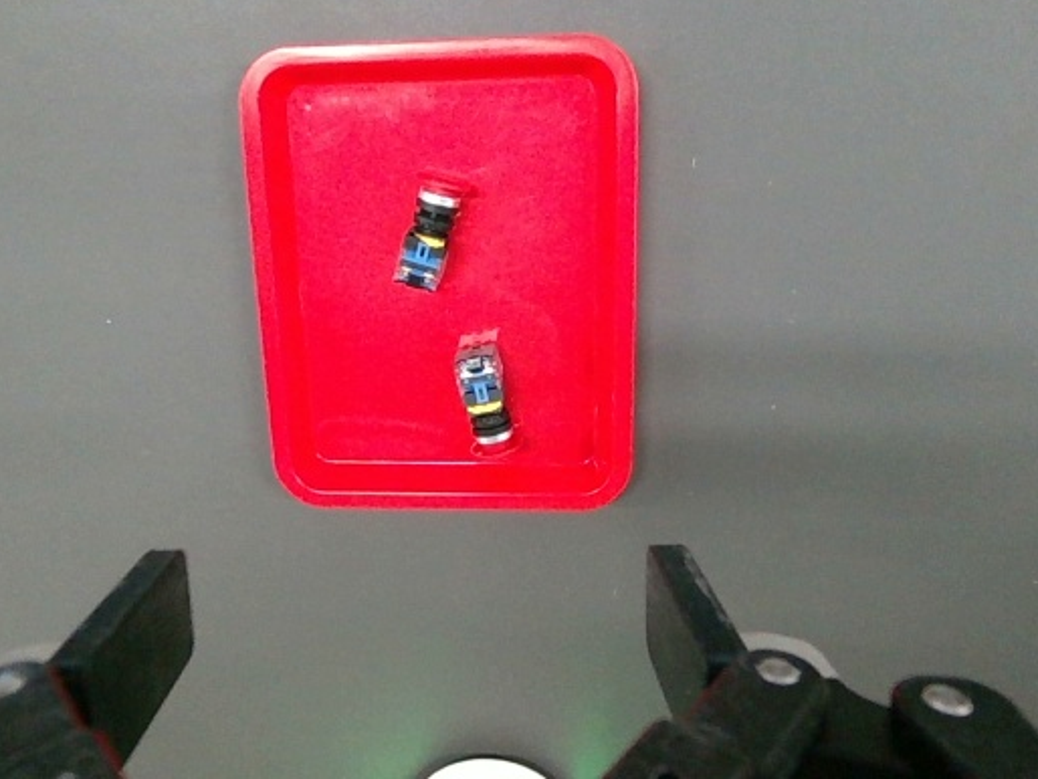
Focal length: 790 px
1. How about the red tray, does it exceed 0.1 meters across? Return JSON.
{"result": true}
2. Along the viewing direction, how far away is the red tray, in meters? Return JSON.
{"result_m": 0.54}
